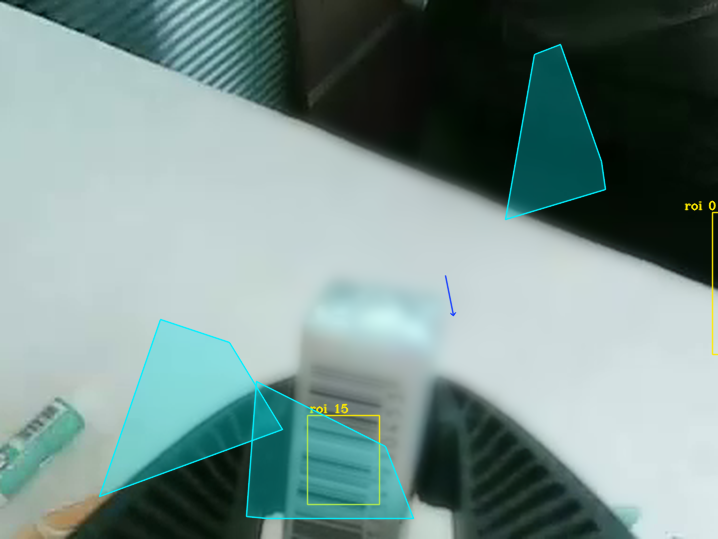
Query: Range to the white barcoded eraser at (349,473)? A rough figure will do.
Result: 125 mm.
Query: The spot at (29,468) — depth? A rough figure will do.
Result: 403 mm.
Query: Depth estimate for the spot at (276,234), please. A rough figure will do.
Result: 531 mm.
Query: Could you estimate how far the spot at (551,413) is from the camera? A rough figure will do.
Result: 453 mm.
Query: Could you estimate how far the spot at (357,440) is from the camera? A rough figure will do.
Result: 123 mm.
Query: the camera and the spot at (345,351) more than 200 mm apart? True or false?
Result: False.
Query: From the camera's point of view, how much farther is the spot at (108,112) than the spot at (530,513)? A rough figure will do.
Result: 498 mm.
